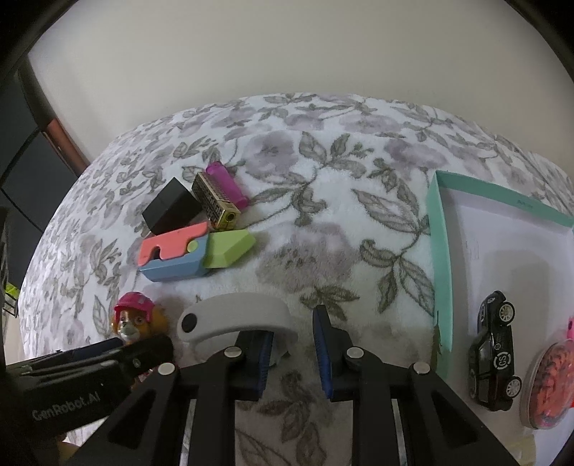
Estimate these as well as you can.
How far does the camera sit from pixel [250, 78] in inches? Reply in plain English.
Answer:
About 12.6 in.
6 in — is pixel [239, 143] closer than that to the camera?
Answer:
No.
depth from camera for pixel [153, 239]
Measure in inches. Reply in plain English.
Answer:
Somewhere near 6.4 in.
If you measured straight from pixel [239, 143] to pixel [316, 157] with a ruler, what would you get in inches? Reply in plain English.
Answer:
Around 3.9 in.
How far is pixel [250, 78] to pixel [206, 227] in inches? Reply in plain English.
Answer:
Looks like 13.9 in.
Now find how far pixel [153, 239] is from pixel [421, 212]. Measure in inches. Reply in plain English.
Answer:
Estimated: 8.9 in.
